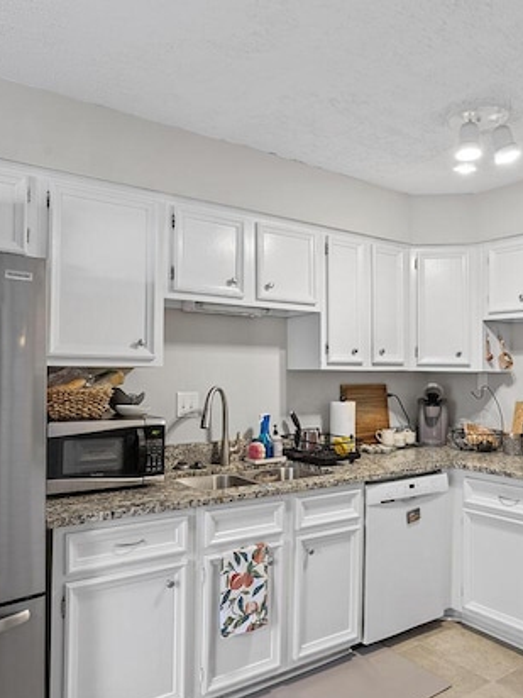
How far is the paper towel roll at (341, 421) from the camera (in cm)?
330.5
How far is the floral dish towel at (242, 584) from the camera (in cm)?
227.0
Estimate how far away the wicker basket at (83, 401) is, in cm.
220.5
